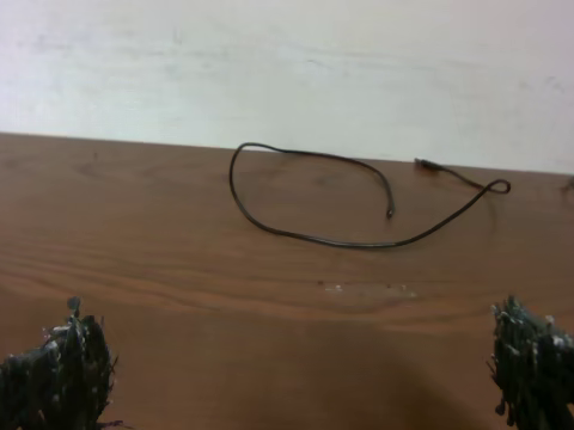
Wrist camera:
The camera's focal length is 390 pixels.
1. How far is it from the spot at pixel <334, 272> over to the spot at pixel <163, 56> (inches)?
15.8 in
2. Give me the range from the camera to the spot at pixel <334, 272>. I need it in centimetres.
37.4 cm
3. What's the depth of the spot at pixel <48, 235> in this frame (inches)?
16.2 in
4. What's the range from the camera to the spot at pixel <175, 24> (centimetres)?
53.0 cm
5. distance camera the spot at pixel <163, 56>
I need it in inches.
21.8 in
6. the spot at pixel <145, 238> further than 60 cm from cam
No
